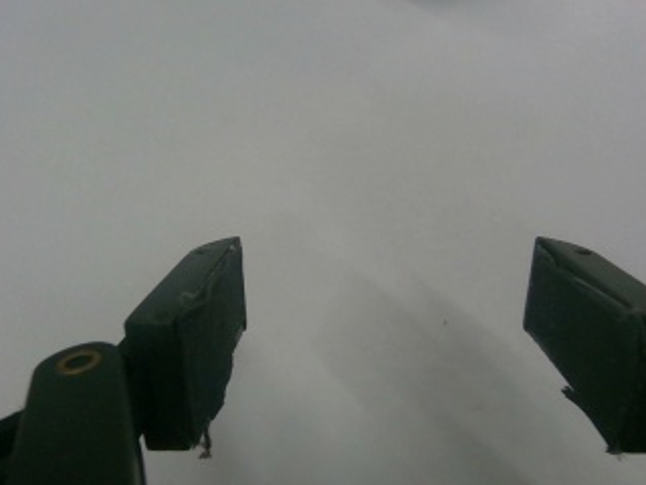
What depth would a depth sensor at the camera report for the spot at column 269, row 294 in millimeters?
Approximately 140 mm.

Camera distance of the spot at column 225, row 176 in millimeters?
Approximately 161 mm.

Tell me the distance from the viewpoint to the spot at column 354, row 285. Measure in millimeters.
Approximately 139 mm.

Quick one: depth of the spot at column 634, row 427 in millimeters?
Approximately 66 mm.

